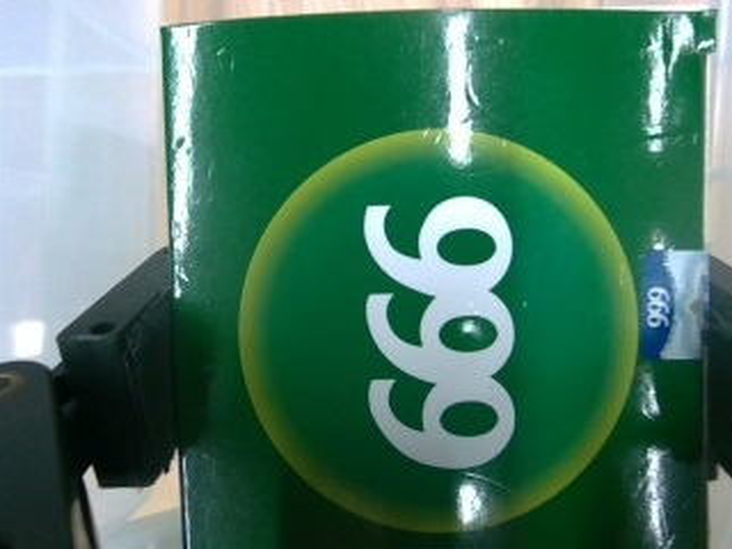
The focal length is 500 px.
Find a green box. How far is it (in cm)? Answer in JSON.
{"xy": [435, 163], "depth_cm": 7.2}
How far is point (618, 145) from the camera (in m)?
0.071
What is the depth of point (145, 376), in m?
0.072
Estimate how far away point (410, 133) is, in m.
0.071
